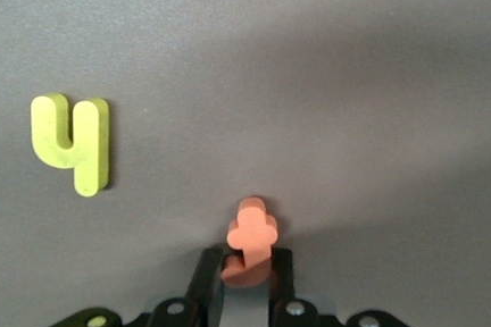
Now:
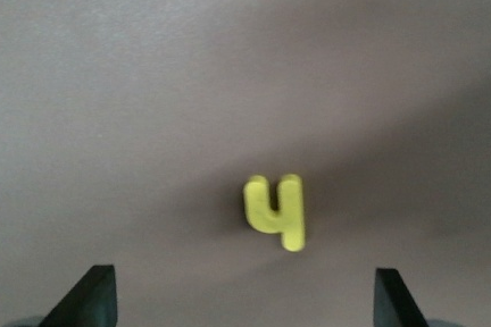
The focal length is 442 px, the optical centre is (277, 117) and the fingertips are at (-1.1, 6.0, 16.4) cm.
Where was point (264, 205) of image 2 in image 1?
[54, 129]
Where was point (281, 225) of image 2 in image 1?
[74, 160]
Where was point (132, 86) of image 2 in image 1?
out of view
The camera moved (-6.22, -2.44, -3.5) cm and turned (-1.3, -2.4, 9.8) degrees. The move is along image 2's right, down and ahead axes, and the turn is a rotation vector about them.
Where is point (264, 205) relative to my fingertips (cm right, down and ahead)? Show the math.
In image 1: (54, 129)
Lens distortion: small
Without the rotation = (54, 129) rotated by (1.3, 2.4, -9.8) degrees = (81, 154)
Shift in x = 81 - 264 = -183 px
Pixels from centre = 81 - 277 = -196 px
Depth = (focal length * move right - pixels from centre * move ahead) / shift = (442 * (-6.22) - (-196) * (-3.5)) / (-183) = (-2749.24 - 686) / (-183) = -3435.24 / (-183) = 18.8 cm
Right of the camera = (x - centre x) * depth / focal length = (264 - 277) * 18.8 / 442 = -0.6 cm
Down from the camera = (y - centre y) * depth / focal length = (205 - 117) * 18.8 / 442 = 3.7 cm
Offset = (right, down, depth) - fingertips = (-0.6, 3.7, 18.8) - (-1.1, 6.0, 16.4) = (0.5, -2.3, 2.4) cm
Would closing now pinch that exact spot? no
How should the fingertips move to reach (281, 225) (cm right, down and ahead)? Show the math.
In image 1: (74, 160)
Lens distortion: small
Without the rotation = (74, 160) rotated by (1.3, 2.4, -9.8) degrees = (106, 181)
Shift in x = 106 - 281 = -175 px
Pixels from centre = 106 - 277 = -171 px
Depth = (focal length * move right - pixels from centre * move ahead) / shift = (442 * (-6.22) - (-171) * (-3.5)) / (-175) = (-2749.24 - 598.5) / (-175) = -3347.74 / (-175) = 19.1 cm
Right of the camera = (x - centre x) * depth / focal length = (281 - 277) * 19.1 / 442 = 0.2 cm
Down from the camera = (y - centre y) * depth / focal length = (225 - 117) * 19.1 / 442 = 4.7 cm
Offset = (right, down, depth) - fingertips = (0.2, 4.7, 19.1) - (-1.1, 6.0, 16.4) = (1.3, -1.3, 2.7) cm
Would closing now pinch that exact spot? no
